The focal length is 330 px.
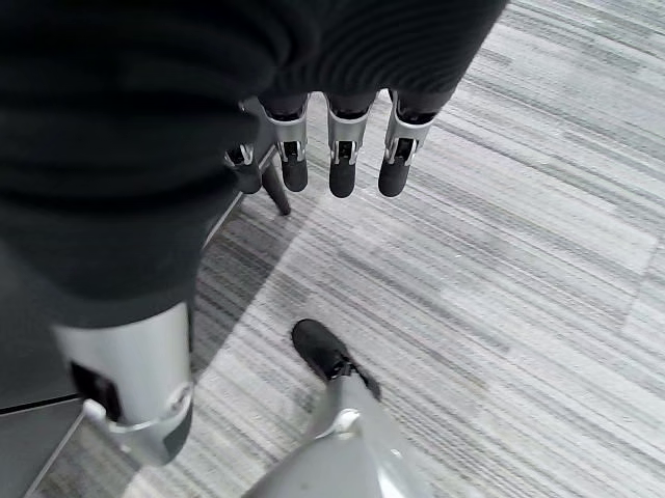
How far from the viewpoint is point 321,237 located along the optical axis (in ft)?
2.06

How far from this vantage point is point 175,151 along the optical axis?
58 millimetres

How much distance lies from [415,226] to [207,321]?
424 millimetres

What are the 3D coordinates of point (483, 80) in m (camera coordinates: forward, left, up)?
(0.674, -0.338, 0.377)

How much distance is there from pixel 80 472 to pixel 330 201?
0.66 meters

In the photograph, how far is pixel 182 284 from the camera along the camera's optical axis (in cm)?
7.6

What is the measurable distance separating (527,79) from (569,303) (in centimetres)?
45.2

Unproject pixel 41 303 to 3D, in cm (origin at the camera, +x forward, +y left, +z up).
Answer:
(6.8, 5.8, -0.8)

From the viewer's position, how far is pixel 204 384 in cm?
58.2

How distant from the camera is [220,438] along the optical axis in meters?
0.56

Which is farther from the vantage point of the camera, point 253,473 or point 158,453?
point 253,473

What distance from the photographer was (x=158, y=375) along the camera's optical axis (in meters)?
0.08

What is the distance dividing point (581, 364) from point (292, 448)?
0.48 metres

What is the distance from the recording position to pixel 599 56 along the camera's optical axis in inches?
25.75

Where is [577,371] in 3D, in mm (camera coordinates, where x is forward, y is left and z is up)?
(517, -406, -168)

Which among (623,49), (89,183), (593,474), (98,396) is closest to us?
(89,183)

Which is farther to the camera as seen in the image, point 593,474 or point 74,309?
point 593,474

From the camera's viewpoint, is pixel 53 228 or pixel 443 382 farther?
pixel 443 382

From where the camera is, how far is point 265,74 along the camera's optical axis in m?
0.06

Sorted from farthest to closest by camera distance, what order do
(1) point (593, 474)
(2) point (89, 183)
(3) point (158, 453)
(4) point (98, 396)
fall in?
(1) point (593, 474) → (3) point (158, 453) → (4) point (98, 396) → (2) point (89, 183)

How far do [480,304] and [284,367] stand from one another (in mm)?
353

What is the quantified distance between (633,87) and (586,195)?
261 millimetres

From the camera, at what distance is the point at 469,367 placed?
1.758 ft
